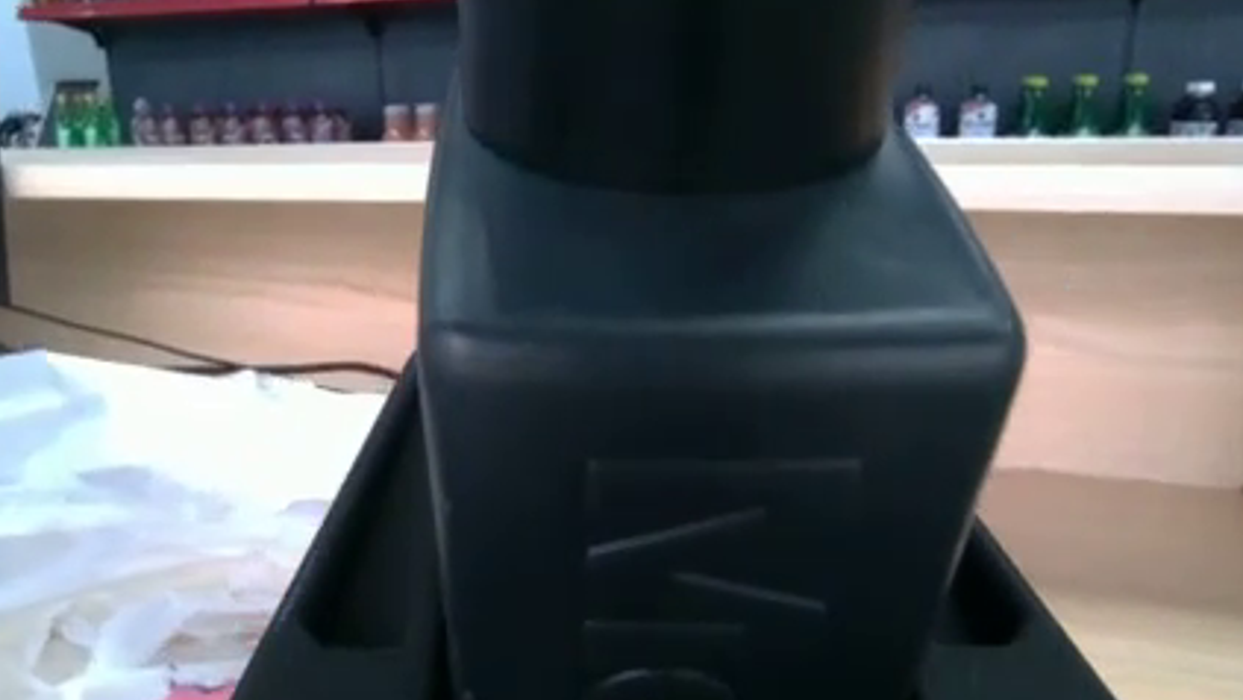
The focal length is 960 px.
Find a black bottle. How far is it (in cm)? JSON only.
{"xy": [724, 342], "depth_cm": 5.5}
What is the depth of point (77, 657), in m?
0.364
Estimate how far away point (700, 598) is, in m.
0.064
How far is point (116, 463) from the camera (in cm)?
35.7
